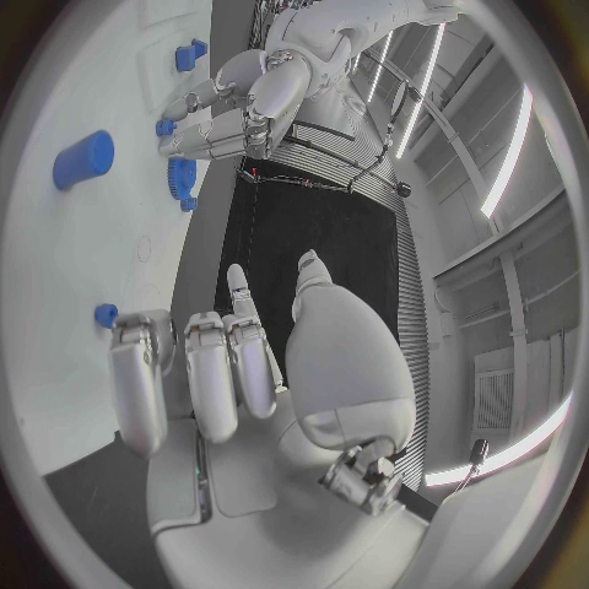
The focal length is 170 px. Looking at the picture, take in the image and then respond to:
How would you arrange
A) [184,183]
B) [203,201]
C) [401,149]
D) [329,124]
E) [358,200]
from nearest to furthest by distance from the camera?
[184,183] < [203,201] < [329,124] < [358,200] < [401,149]

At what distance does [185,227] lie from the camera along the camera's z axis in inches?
9.05

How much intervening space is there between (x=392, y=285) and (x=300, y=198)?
0.963m

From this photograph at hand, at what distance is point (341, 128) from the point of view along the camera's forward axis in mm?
520

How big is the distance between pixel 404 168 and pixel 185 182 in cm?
278.9

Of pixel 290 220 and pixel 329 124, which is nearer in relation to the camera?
pixel 329 124

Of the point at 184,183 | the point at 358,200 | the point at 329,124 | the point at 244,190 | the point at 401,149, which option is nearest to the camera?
the point at 184,183

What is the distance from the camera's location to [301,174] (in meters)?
1.013

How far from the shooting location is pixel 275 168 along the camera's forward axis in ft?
3.181

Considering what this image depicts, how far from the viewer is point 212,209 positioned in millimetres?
382

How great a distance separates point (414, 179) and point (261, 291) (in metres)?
2.586

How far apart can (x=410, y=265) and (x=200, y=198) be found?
1852 millimetres

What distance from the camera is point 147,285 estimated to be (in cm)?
14.4

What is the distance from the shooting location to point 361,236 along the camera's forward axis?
116.9 cm

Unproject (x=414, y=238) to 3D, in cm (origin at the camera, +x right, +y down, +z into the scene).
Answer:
(144.2, -51.6, 154.1)

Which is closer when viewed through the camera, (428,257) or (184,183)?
(184,183)

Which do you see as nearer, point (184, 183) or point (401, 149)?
point (184, 183)

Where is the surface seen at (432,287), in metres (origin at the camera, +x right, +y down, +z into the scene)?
(1.701, -0.065, 1.520)

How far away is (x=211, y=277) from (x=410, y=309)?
5.502 feet

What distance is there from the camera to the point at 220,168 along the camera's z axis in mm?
376

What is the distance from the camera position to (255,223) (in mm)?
955

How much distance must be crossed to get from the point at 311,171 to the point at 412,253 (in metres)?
1.322

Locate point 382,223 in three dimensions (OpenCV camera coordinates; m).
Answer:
(0.809, -0.491, 1.250)
